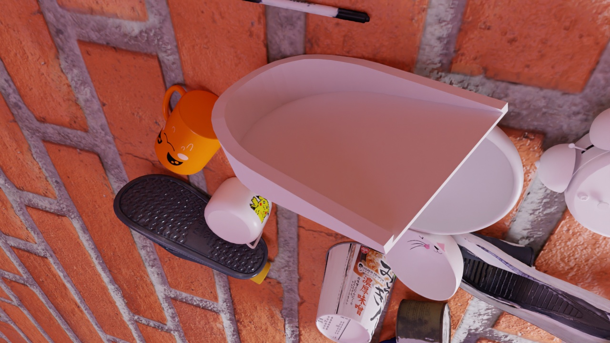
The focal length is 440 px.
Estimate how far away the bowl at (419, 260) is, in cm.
59.3
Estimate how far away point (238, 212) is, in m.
0.659
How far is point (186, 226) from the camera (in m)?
0.707
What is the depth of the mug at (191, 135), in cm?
59.9
